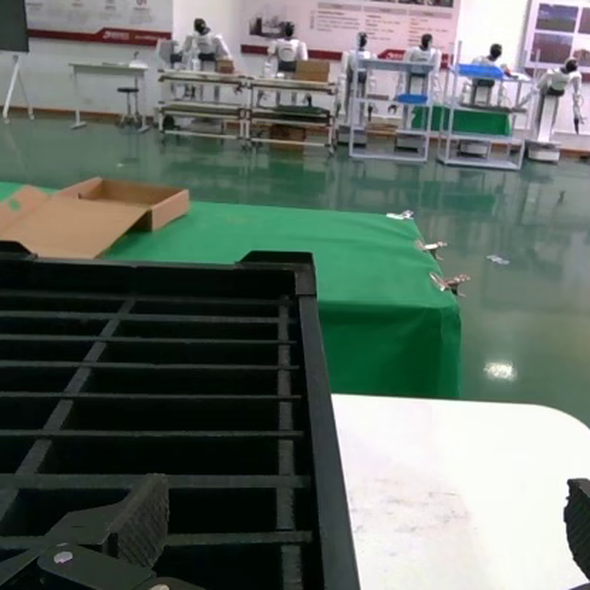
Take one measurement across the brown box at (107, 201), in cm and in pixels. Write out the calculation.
Real size ≈ 28.6 cm
Edges: (56, 195), (187, 212)
Size in pixels = sqrt((187 - 56)^2 + (212 - 195)^2) = 132 px
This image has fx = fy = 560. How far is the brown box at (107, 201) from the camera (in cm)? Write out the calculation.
Distance from the camera = focal length * real size / size in pixels = 560 * 28.6 / 132 = 121.3 cm
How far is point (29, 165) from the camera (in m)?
4.694
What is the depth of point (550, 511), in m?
0.437
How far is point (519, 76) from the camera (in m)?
5.925
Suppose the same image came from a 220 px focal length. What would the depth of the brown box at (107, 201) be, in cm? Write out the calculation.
Distance from the camera = focal length * real size / size in pixels = 220 * 28.6 / 132 = 47.7 cm
